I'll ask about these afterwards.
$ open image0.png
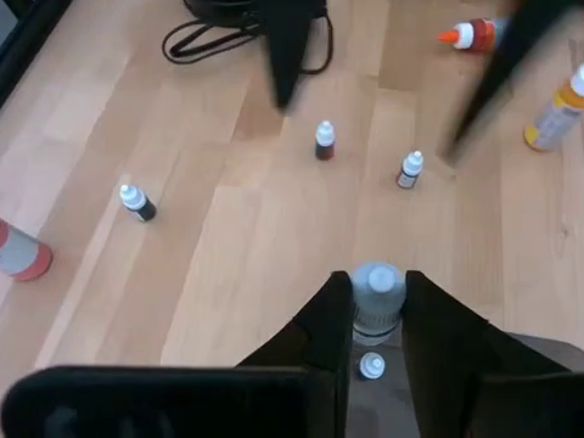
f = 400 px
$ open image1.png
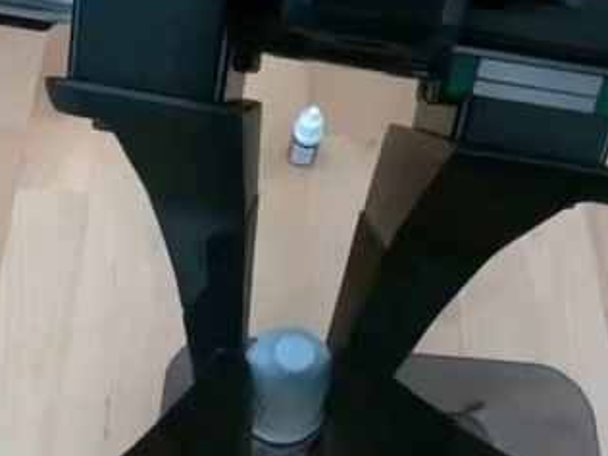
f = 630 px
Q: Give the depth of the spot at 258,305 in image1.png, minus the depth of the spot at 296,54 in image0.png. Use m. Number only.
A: 0.246
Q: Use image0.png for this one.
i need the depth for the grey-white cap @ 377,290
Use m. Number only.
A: 0.094
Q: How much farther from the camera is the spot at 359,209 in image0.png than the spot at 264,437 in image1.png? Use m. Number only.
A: 0.273
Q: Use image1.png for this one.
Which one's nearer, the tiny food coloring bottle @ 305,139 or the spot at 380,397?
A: spot at 380,397
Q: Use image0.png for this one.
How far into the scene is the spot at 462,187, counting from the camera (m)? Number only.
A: 0.388
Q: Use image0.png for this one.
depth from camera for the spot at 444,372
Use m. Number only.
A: 0.059
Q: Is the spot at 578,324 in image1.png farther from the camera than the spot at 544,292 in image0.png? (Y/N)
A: Y
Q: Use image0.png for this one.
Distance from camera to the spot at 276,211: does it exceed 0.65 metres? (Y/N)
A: N
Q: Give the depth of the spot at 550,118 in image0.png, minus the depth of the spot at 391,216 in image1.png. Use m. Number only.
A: 0.250
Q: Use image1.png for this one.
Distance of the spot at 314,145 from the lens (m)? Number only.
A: 0.410
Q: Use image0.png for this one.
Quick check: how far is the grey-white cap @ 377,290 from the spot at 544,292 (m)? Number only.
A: 0.328
